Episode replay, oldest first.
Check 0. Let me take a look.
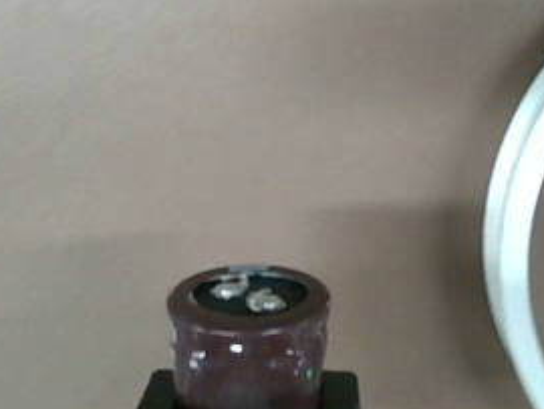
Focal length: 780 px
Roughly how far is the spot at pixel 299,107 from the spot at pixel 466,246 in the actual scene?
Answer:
6.2 cm.
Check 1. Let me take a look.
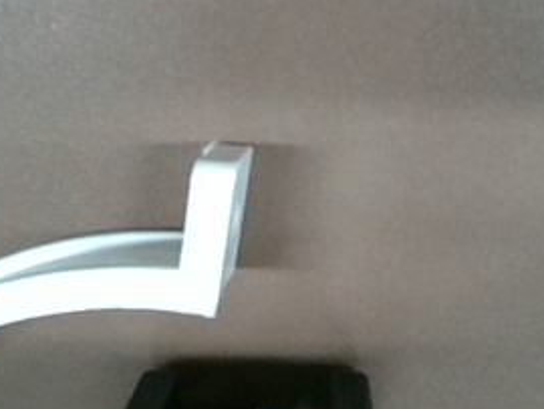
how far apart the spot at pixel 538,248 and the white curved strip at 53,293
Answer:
9.0 cm.
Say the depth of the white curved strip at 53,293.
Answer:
13.2 cm.
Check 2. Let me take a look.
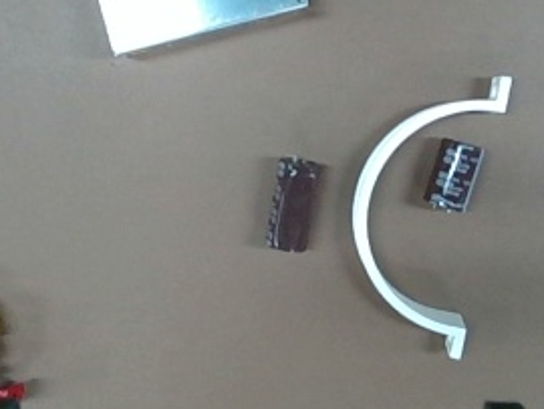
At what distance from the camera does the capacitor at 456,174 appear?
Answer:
52.3 cm.
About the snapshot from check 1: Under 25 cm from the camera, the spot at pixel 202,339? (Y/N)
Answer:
Y.
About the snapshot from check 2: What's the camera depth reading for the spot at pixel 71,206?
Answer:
55.5 cm.
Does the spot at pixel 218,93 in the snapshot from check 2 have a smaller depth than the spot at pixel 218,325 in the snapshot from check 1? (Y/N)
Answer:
N.
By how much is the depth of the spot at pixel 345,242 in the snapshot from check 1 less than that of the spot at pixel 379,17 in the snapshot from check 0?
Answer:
5.6 cm.
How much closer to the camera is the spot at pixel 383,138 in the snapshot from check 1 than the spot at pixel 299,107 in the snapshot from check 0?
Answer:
7.1 cm.
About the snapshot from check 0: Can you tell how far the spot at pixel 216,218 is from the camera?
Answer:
22.6 cm.
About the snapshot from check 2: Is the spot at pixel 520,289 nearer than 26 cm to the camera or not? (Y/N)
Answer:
N.
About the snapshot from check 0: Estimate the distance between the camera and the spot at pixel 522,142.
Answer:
19.2 cm.
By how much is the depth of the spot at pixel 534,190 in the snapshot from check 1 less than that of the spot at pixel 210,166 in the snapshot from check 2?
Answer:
40.5 cm.
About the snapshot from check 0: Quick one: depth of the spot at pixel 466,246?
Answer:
22.1 cm.
